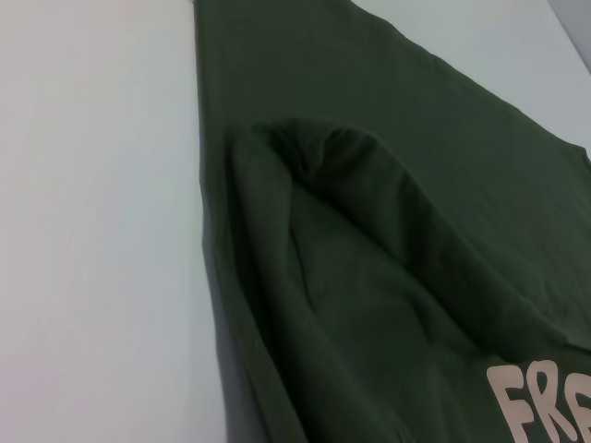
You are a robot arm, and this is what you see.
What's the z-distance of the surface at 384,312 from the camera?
approx. 11.4 inches
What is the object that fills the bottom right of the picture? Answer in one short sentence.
It is a dark green piece of clothing that looks like a shirt.
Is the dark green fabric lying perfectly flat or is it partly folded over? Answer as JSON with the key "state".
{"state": "partly folded over"}
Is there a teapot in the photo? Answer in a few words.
No, there isn't one.
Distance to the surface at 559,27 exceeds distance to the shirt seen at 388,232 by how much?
approx. 27.1 inches
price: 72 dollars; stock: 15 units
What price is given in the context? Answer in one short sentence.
The price given is 72 dollars.
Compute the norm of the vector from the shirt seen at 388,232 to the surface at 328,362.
approx. 4.3 inches
